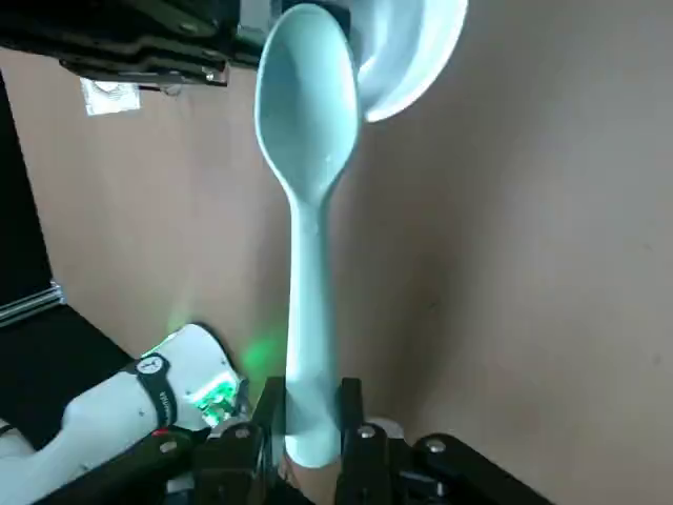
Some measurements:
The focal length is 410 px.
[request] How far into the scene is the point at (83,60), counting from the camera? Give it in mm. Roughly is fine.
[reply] 212 millimeters
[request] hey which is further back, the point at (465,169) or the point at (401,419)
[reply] The point at (401,419)
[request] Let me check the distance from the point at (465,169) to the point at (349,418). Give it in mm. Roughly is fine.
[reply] 325 millimeters
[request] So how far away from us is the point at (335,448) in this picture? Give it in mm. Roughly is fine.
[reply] 122 millimeters
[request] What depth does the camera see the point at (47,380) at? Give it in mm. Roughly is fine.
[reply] 963 millimeters
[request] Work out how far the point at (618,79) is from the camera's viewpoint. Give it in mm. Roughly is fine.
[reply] 305 millimeters
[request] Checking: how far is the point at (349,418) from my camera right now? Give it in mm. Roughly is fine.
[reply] 118 millimeters
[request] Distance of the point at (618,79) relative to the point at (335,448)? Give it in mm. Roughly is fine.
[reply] 339 millimeters
